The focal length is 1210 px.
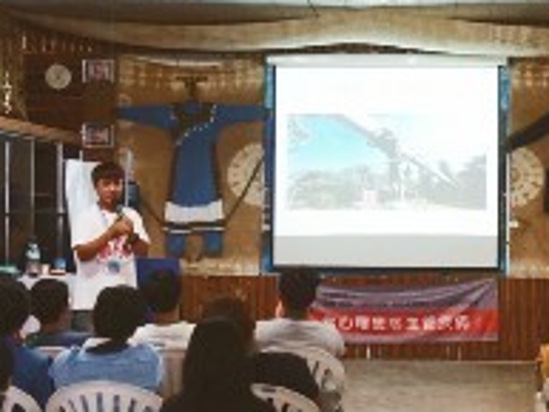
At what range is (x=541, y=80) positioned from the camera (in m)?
10.8

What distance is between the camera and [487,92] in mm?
10790

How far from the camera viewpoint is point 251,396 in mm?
3958

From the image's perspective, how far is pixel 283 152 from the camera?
1104cm

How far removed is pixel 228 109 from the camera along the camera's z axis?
11142 millimetres

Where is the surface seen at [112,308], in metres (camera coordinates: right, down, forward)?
(-0.60, 0.38, 4.66)

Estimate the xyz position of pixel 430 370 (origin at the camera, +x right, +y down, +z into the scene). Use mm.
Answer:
(1309, 1377, 10033)

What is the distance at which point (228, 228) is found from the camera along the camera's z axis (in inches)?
441

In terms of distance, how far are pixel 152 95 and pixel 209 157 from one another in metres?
0.80

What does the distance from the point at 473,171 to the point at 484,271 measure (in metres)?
0.90

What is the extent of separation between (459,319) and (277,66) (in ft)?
9.29

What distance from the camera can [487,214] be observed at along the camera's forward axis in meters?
10.8

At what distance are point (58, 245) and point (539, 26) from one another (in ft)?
15.2

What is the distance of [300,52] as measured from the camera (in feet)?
36.2

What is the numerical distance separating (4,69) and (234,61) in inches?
79.7

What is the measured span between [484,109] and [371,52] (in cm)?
118

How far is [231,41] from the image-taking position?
1042 cm

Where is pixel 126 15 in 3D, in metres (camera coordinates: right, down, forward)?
(-1.30, -1.69, 10.86)
